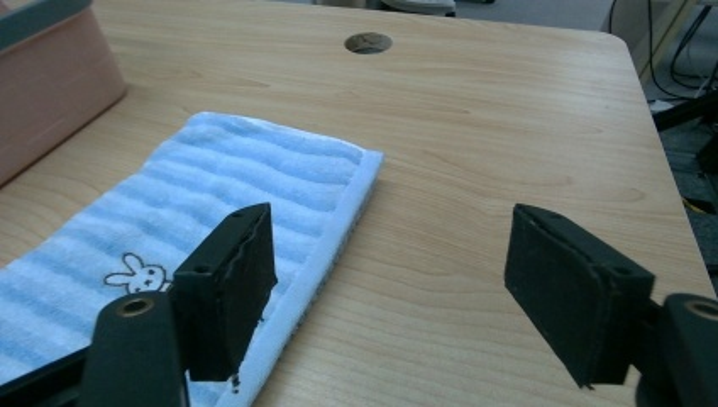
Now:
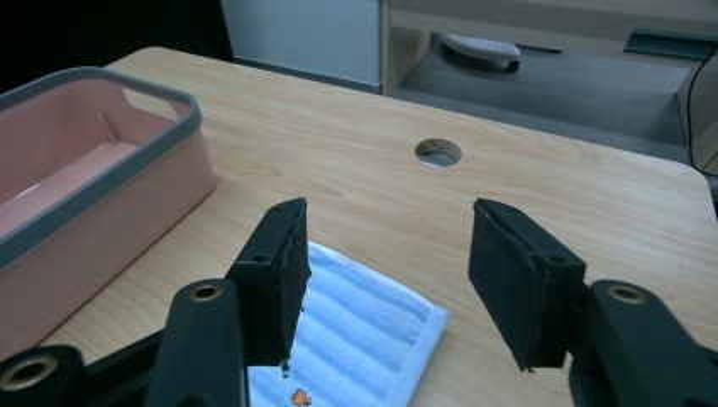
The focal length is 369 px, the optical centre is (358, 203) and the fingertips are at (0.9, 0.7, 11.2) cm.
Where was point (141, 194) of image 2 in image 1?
[23, 77]
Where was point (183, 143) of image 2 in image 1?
[70, 21]
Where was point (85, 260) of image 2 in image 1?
out of view
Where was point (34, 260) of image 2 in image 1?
out of view
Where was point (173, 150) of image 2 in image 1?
[57, 27]
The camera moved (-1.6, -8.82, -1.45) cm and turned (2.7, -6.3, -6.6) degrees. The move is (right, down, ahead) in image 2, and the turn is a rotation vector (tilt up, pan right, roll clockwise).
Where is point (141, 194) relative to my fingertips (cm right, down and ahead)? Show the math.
Match in image 1: (23, 77)
Lens distortion: small
With the camera's turn undone = (23, 77) rotated by (-2.7, 6.3, 6.6) degrees = (108, 74)
Parallax in y = 74 - 194 = -120 px
Pixels from centre = 74 - 203 = -129 px
Depth = (focal length * move down - pixels from centre * move ahead) / parallax = (369 * (-8.82) - (-129) * (-1.45)) / (-120) = (-3254.58 - 187.05) / (-120) = -3441.63 / (-120) = 28.7 cm
Right of the camera = (x - centre x) * depth / focal length = (141 - 358) * 28.7 / 369 = -16.9 cm
Down from the camera = (y - centre y) * depth / focal length = (194 - 203) * 28.7 / 369 = -0.7 cm
Offset = (right, down, depth) - fingertips = (-16.9, -0.7, 28.7) - (0.9, 0.7, 11.2) = (-17.8, -1.4, 17.5) cm
Would closing now pinch that exact spot? no
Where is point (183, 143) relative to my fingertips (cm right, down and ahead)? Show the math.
Match in image 1: (70, 21)
Lens distortion: small
With the camera's turn undone = (70, 21) rotated by (-2.7, 6.3, 6.6) degrees = (155, 27)
Parallax in y = 27 - 143 = -116 px
Pixels from centre = 27 - 203 = -176 px
Depth = (focal length * move down - pixels from centre * move ahead) / parallax = (369 * (-8.82) - (-176) * (-1.45)) / (-116) = (-3254.58 - 255.2) / (-116) = -3509.78 / (-116) = 30.3 cm
Right of the camera = (x - centre x) * depth / focal length = (183 - 358) * 30.3 / 369 = -14.4 cm
Down from the camera = (y - centre y) * depth / focal length = (143 - 203) * 30.3 / 369 = -4.9 cm
Offset = (right, down, depth) - fingertips = (-14.4, -4.9, 30.3) - (0.9, 0.7, 11.2) = (-15.3, -5.6, 19.1) cm
Would closing now pinch that exact spot? no
